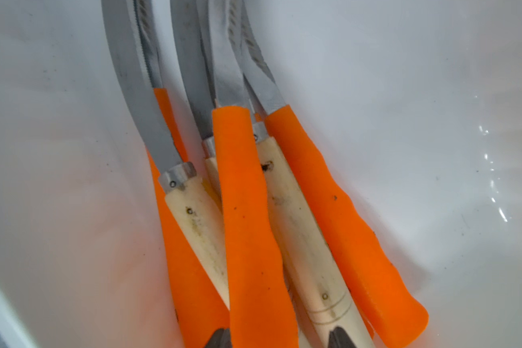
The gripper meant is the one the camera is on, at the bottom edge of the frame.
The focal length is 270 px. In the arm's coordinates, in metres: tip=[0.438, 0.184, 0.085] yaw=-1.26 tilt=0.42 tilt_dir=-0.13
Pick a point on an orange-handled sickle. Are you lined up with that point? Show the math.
Orange-handled sickle: at (397, 316)
Going straight down, the gripper lands at: (281, 343)
Offset right in the image ~ 0.077 m
Offset up in the image ~ -0.022 m (measured in the arm's xy plane; from this camera angle, the point appears above the landing spot)
Image right, in the arm's axes = (cos(yaw), sin(yaw)) = (cos(-1.26), sin(-1.26)) = (0.306, -0.952)
Image up, in the arm's axes = (-sin(yaw), cos(yaw)) = (0.952, 0.306)
Move = offset right * image right + offset up * image up = 0.077 * (0.306, -0.952) + (-0.022) * (0.952, 0.306) = (0.003, -0.080) m
Target = tip + move = (0.438, 0.184) + (0.003, -0.080) = (0.441, 0.104) m
Distance to move = sqrt(0.003**2 + (-0.080)**2) = 0.080 m
Lined up (within 0.02 m)? 0.080 >= 0.02, so no
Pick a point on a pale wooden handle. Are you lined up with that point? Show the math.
Pale wooden handle: at (309, 262)
Going straight down, the gripper lands at: (281, 343)
Offset right in the image ~ 0.018 m
Offset up in the image ~ 0.017 m
Image right, in the arm's axes = (cos(yaw), sin(yaw)) = (cos(-1.26), sin(-1.26)) = (0.306, -0.952)
Image up, in the arm's axes = (-sin(yaw), cos(yaw)) = (0.952, 0.306)
Move = offset right * image right + offset up * image up = 0.018 * (0.306, -0.952) + 0.017 * (0.952, 0.306) = (0.022, -0.012) m
Target = tip + move = (0.438, 0.184) + (0.022, -0.012) = (0.460, 0.172) m
Distance to move = sqrt(0.022**2 + (-0.012)**2) = 0.025 m
Lined up (within 0.02 m)? 0.025 >= 0.02, so no
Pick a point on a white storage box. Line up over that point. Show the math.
White storage box: at (472, 77)
Going straight down, the gripper lands at: (281, 343)
Offset right in the image ~ 0.126 m
Offset up in the image ~ 0.109 m
Image right, in the arm's axes = (cos(yaw), sin(yaw)) = (cos(-1.26), sin(-1.26)) = (0.306, -0.952)
Image up, in the arm's axes = (-sin(yaw), cos(yaw)) = (0.952, 0.306)
Move = offset right * image right + offset up * image up = 0.126 * (0.306, -0.952) + 0.109 * (0.952, 0.306) = (0.142, -0.087) m
Target = tip + move = (0.438, 0.184) + (0.142, -0.087) = (0.580, 0.097) m
Distance to move = sqrt(0.142**2 + (-0.087)**2) = 0.167 m
Already lined up (within 0.02 m)? 0.167 >= 0.02, so no
